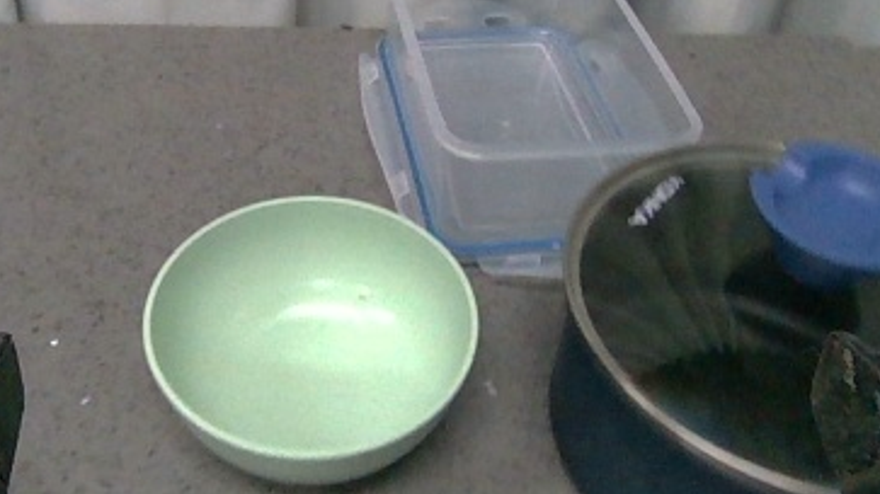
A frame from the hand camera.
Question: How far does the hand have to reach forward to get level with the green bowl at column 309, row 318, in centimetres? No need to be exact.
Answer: 26

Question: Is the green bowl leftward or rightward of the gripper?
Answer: left

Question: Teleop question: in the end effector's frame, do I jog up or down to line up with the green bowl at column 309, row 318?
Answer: down

